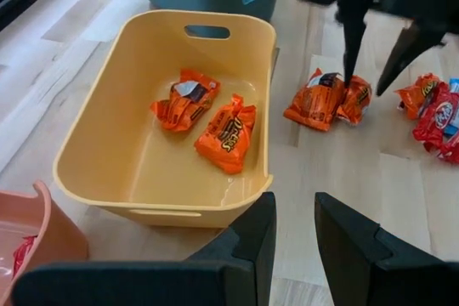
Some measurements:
[request] Exchanging the red candy at pixel (458,150) with the orange packet at pixel (222,144), does the red candy at pixel (458,150) travel toward the image's right or left side?
1: left
2: right
[reply] 1
[request] If the red candy at pixel (458,150) and the orange packet at pixel (222,144) traded places, would the red candy at pixel (458,150) then be on the left or right of the orange packet at pixel (222,144) in the photo?
1: right
2: left
[reply] 2
